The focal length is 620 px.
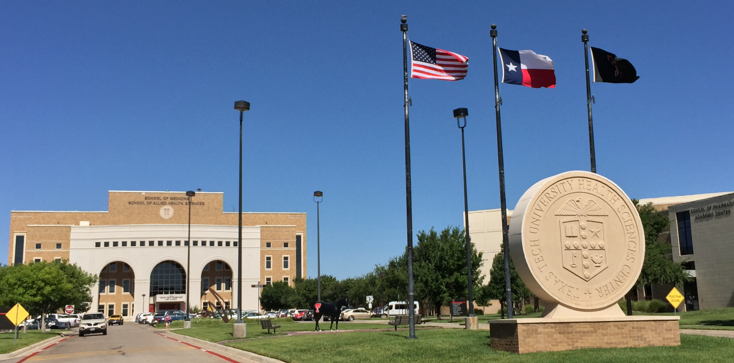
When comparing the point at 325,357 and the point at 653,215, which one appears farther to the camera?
the point at 653,215

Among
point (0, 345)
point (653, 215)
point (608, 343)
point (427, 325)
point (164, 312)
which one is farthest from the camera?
point (164, 312)

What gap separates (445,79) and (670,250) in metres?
44.4

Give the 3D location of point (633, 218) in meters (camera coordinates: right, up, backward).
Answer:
(7.17, -0.99, -16.69)

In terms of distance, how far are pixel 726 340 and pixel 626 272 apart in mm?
2936

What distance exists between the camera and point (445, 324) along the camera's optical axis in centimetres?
3656

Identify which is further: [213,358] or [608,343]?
[213,358]

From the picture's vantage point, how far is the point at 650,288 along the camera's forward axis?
59375mm

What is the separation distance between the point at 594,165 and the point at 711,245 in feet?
115

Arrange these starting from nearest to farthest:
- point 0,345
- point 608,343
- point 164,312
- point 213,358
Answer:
point 608,343, point 213,358, point 0,345, point 164,312

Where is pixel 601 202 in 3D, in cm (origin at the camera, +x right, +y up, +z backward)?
(622, -56, -1647)

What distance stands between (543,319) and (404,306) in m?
49.6

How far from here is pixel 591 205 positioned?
16375 millimetres

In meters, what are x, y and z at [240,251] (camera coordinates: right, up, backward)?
(-6.31, -3.49, -30.88)

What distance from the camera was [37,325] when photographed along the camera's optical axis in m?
57.3

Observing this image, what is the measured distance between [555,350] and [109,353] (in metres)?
15.8

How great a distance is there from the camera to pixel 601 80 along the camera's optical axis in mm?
23547

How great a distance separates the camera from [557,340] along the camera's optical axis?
49.0 feet

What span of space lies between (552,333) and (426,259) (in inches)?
1300

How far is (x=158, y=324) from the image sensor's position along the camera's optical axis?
5641 centimetres

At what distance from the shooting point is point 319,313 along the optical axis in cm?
3086

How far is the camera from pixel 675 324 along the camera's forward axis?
15.8 meters

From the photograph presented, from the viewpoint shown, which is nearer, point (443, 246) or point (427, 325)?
point (427, 325)
